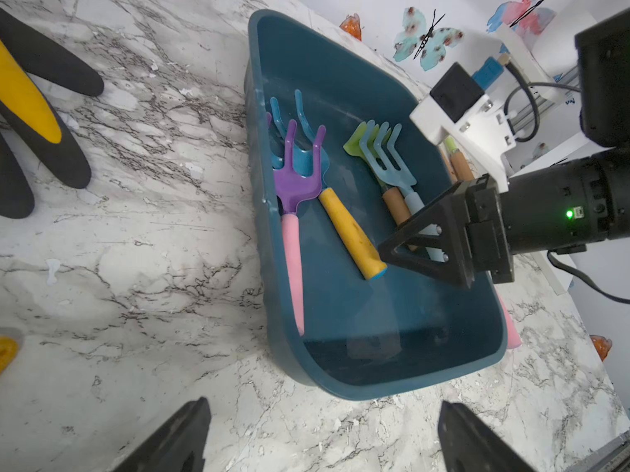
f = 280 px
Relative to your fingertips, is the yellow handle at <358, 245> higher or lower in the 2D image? higher
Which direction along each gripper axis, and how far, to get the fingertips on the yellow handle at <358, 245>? right 37 millimeters, down 31 millimeters, forward 193 millimeters
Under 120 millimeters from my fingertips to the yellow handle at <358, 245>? no
